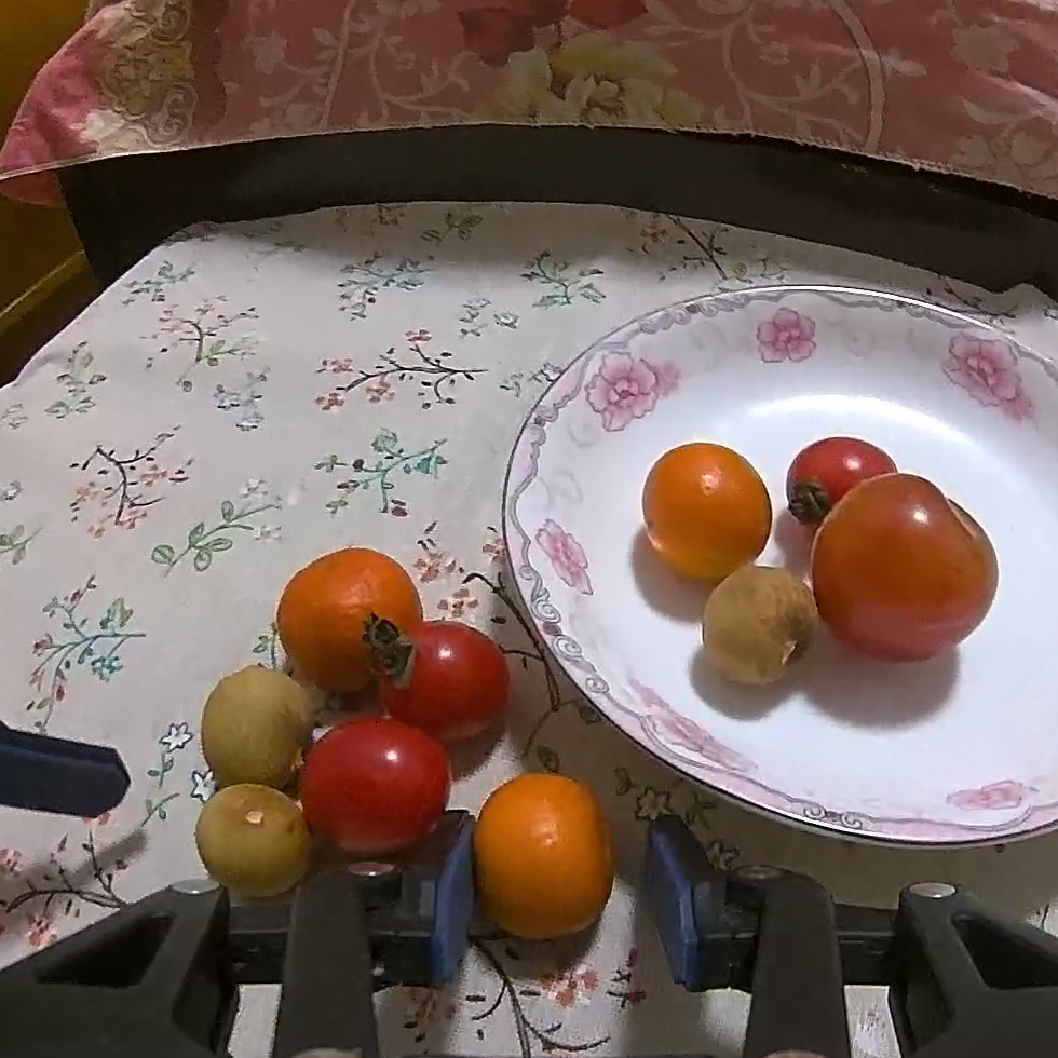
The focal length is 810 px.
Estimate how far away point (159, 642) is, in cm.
21.1
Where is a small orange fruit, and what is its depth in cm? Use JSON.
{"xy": [544, 853], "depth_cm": 14.3}
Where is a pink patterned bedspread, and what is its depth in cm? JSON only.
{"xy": [661, 27], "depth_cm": 24.6}
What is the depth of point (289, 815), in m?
0.16
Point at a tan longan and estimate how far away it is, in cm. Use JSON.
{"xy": [758, 623], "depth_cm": 16.4}
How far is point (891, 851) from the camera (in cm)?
16.1
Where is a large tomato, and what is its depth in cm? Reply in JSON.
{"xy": [904, 567], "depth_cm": 15.6}
